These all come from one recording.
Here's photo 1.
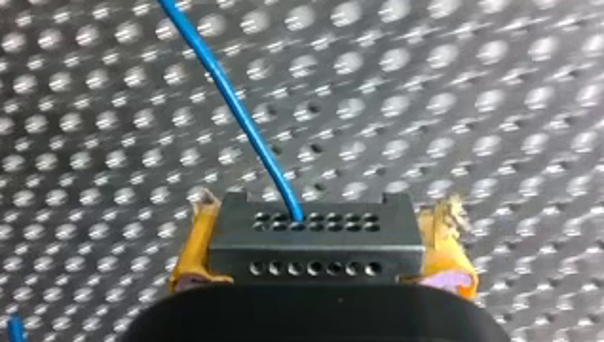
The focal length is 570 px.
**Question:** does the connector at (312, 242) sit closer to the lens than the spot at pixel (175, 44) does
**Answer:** yep

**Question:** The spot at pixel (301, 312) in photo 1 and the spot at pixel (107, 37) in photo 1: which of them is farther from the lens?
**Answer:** the spot at pixel (107, 37) in photo 1

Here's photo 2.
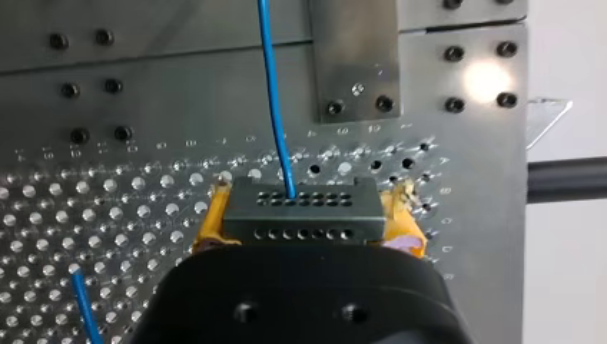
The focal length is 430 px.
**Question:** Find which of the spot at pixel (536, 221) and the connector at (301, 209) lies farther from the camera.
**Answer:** the spot at pixel (536, 221)

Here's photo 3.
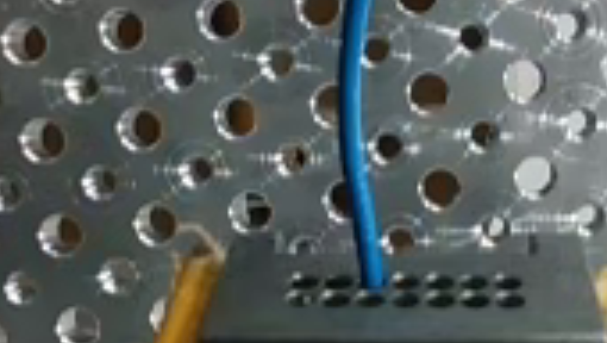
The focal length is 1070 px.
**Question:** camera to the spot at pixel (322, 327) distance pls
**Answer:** roughly 112 millimetres

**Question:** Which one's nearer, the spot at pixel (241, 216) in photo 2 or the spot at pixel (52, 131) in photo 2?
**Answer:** the spot at pixel (241, 216) in photo 2

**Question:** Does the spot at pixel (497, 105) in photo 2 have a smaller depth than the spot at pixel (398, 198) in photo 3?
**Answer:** nope

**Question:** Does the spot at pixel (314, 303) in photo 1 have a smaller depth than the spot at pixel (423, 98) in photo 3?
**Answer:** yep

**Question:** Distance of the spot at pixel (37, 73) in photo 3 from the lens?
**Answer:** roughly 231 millimetres

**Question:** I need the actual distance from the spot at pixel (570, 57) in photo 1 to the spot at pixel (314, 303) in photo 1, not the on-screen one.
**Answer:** roughly 196 millimetres

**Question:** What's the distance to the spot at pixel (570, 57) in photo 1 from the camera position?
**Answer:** roughly 233 millimetres

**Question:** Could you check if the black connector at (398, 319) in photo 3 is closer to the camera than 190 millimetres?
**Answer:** yep

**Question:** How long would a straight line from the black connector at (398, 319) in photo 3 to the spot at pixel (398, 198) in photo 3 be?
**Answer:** roughly 115 millimetres

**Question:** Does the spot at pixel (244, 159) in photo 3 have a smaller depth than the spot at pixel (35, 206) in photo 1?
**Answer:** yep

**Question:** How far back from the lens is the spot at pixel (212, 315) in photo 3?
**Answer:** roughly 116 millimetres

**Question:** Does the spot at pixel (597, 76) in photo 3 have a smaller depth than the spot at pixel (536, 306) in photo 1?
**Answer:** yep

